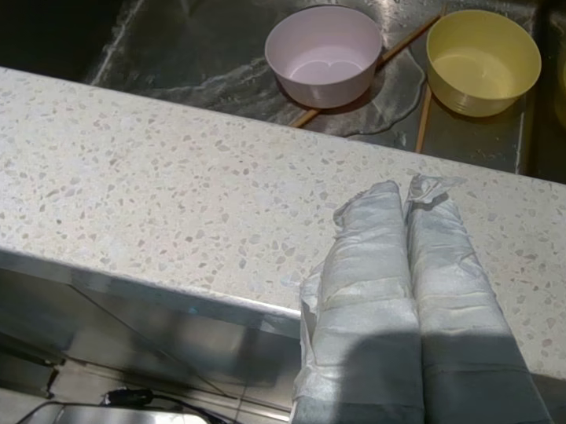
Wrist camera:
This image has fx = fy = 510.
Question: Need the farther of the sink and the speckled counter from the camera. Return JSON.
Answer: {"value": "sink"}

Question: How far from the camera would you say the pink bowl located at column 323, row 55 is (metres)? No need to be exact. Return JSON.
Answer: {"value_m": 0.56}

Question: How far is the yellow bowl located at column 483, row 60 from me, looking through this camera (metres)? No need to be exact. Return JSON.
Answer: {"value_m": 0.56}

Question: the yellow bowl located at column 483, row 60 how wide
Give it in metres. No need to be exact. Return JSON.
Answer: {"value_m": 0.12}

